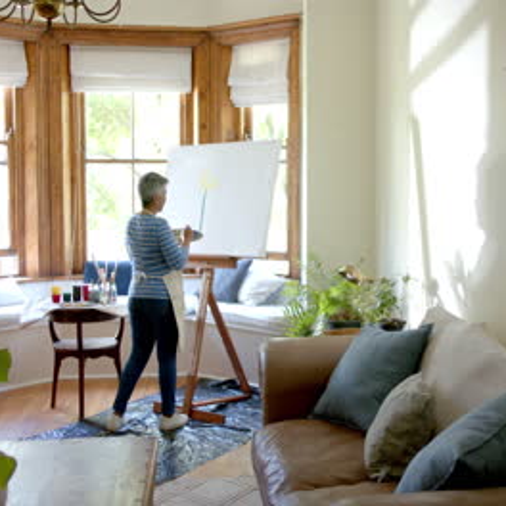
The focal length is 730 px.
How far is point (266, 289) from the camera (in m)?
5.56
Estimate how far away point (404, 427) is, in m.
2.33
